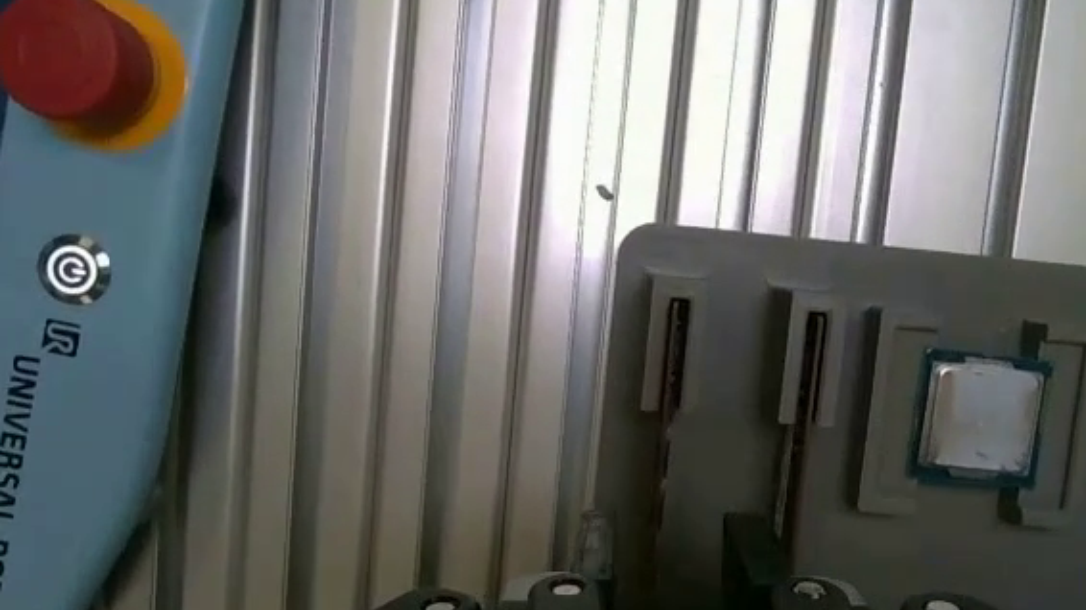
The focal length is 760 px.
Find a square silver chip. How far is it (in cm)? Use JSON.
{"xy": [983, 403], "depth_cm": 20.8}
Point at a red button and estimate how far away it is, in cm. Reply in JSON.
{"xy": [73, 60], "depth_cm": 16.5}
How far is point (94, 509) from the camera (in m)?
0.195
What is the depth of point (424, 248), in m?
0.222
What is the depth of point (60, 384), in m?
0.191
